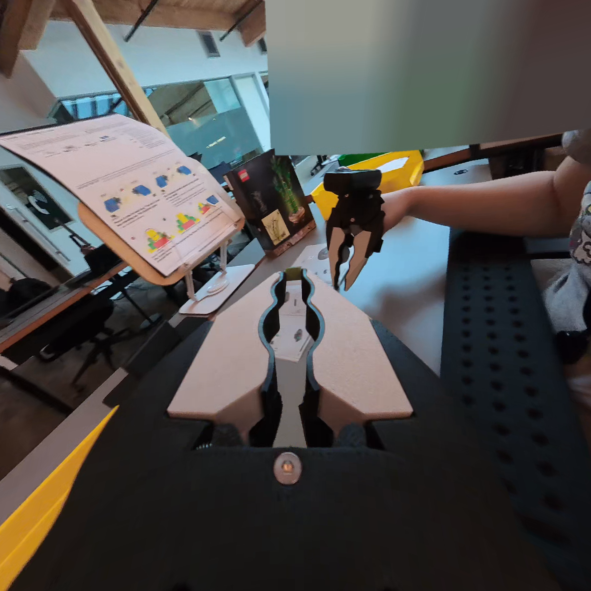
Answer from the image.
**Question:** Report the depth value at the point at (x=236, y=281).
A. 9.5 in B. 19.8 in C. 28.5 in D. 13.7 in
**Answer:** C

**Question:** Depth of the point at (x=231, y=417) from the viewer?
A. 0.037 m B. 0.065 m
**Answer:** B

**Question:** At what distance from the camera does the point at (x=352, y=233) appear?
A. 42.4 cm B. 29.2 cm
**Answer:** A

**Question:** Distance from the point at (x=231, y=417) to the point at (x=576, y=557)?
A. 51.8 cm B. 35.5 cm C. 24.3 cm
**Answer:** C

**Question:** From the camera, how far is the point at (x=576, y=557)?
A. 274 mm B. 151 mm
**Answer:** B

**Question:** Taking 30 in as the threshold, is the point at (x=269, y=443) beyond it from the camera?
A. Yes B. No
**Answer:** B

